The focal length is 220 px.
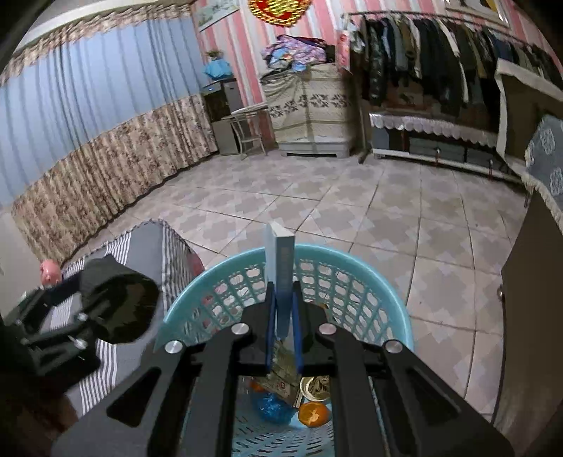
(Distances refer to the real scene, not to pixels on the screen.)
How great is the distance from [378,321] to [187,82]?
3209mm

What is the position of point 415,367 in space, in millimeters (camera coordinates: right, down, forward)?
(43, 44, 50)

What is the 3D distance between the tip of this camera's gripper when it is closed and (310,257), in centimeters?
13.3

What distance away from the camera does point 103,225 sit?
75.56 inches

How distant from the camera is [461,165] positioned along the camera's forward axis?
1.268 m

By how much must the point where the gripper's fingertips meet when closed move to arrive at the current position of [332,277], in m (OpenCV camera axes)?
(0.059, 0.020, 0.127)

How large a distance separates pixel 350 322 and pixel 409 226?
2.983 feet

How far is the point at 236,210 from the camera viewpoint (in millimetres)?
1447

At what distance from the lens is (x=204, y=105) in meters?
2.541

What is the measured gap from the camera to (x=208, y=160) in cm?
280.2

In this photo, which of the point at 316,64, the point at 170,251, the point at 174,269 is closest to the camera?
the point at 174,269

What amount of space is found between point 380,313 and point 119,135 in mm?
2786

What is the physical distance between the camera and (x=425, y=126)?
1.306 meters

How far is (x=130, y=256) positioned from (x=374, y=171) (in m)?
1.651

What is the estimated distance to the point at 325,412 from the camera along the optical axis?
24.9cm

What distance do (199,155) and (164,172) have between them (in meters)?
0.558

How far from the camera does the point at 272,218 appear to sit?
1275 mm

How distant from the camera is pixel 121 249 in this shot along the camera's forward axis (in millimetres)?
391

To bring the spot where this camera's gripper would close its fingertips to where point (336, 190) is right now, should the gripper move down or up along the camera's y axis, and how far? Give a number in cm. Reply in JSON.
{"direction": "up", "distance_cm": 30.8}

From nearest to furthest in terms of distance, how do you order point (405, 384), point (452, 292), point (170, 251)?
point (405, 384)
point (170, 251)
point (452, 292)

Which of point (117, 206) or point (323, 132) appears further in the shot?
point (117, 206)

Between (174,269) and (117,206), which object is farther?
(117,206)

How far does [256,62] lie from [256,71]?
127 millimetres

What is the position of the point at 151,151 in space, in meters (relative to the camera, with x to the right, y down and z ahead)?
(-1.618, -0.979, 2.200)

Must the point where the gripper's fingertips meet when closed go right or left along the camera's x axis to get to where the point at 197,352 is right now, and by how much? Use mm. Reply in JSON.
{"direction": "left", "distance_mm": 32}

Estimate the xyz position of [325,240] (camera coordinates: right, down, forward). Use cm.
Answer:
(20.4, 4.9, 102.6)
